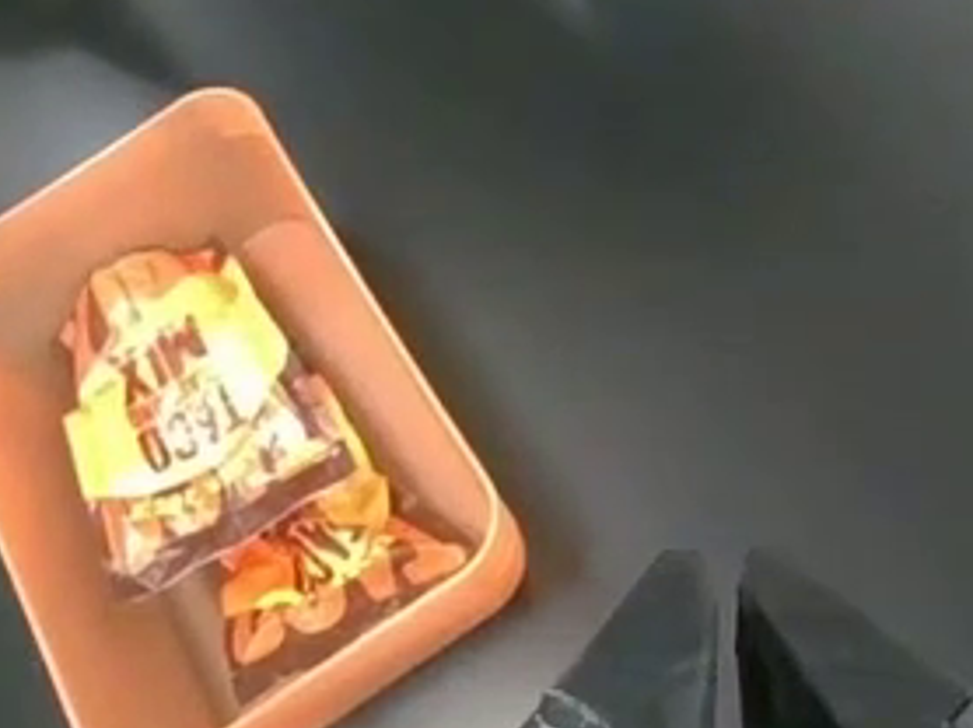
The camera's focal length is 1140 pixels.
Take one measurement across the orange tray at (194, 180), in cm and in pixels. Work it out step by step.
Actual size ≈ 13.5 cm
Edge pixels: (8, 566), (391, 328)
Apparent size = √((391 - 8)² + (566 - 328)²) = 451 px
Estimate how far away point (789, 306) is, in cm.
37.6
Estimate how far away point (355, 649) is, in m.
0.289
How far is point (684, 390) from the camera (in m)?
0.372
